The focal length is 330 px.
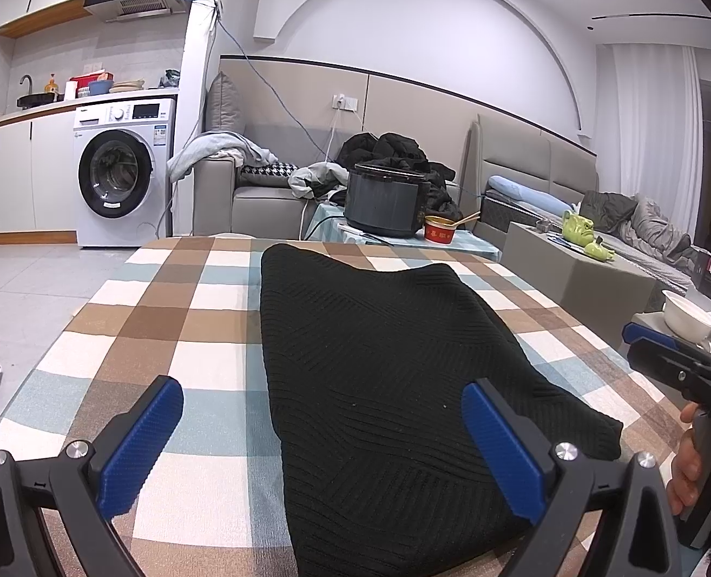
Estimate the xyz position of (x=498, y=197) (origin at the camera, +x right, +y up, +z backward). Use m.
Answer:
(1.342, 0.833, -2.857)

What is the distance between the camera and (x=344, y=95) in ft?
7.935

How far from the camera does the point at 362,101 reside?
247.7cm

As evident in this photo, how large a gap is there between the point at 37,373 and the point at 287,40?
114.72 inches

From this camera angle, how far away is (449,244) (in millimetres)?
1289

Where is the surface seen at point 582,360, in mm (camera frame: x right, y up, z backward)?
(342, -106, -409)

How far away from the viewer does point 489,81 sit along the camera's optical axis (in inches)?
110.77

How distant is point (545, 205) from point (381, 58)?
6.427 ft

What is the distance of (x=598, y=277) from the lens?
2.690ft

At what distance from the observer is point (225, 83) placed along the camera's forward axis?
5.564ft

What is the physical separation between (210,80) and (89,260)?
1354 millimetres

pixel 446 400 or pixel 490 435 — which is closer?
pixel 490 435

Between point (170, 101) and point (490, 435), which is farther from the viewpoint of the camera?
point (170, 101)

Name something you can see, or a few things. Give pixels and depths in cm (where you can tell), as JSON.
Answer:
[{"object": "checked tablecloth", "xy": [201, 332], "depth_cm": 33.0}, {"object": "red bowl", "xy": [441, 228], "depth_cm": 126.0}, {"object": "washing machine", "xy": [125, 176], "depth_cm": 160.1}, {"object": "dark cooker pot", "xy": [387, 203], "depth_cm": 117.7}, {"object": "black knit garment", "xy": [384, 397]}]

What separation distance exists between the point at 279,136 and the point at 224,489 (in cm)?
261.9

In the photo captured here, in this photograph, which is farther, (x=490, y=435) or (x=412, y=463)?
(x=412, y=463)

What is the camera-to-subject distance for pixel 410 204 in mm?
1202

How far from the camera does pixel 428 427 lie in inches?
9.51
